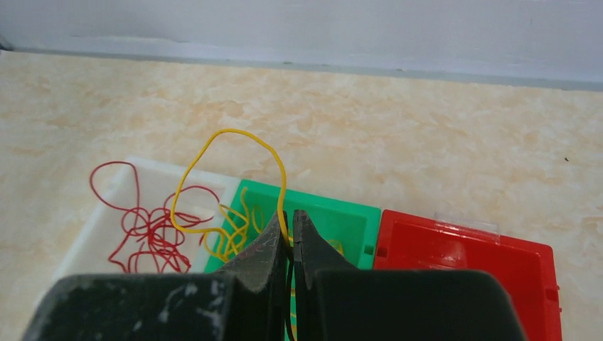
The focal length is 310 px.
**Work out how far point (392, 35) is from the camera's viewpoint. Reply in plain English.**
Estimated at 15.7 inches.

**How much distance separates the camera from point (111, 152)? Reply in plain English.**
Its depth is about 15.7 inches.

**Compute the depth of point (390, 109) in camera coordinates. Reply in plain English.**
Roughly 15.2 inches from the viewpoint.

**Give the depth of point (173, 101) relative to the camera. Reply in plain English.**
It's roughly 17.0 inches from the lens.

**Distance from camera to point (151, 214): does it exceed 16 inches? (Y/N)**
N.

**Would you say point (55, 266) is behind point (343, 50), depth-wise, from the camera's view? (Y/N)**
N.

